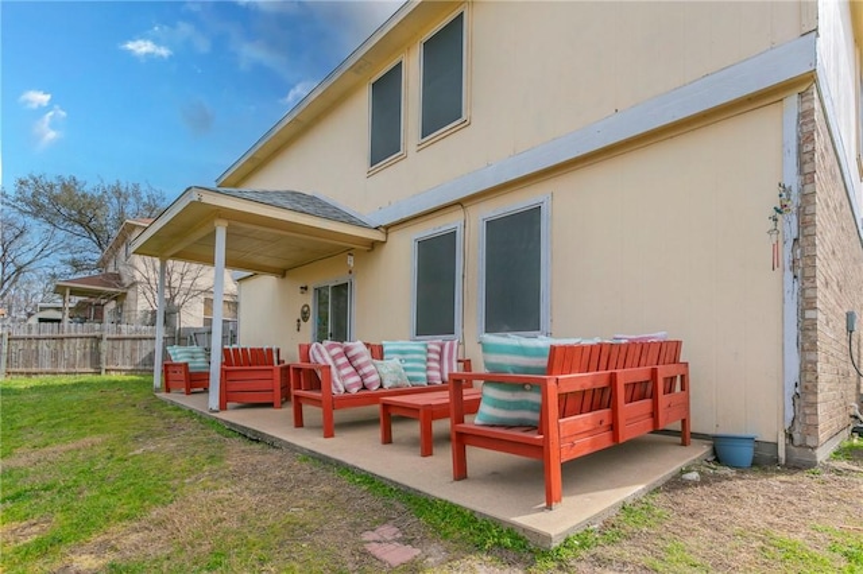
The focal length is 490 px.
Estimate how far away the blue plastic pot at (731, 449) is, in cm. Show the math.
Endpoints: (712, 447), (755, 447)
Physical size ≈ 32.6 cm
Size in the image = 755 - 712 = 43 px
Depth = focal length × physical size / size in the image = 490 × 32.6 / 43 = 371.5 cm
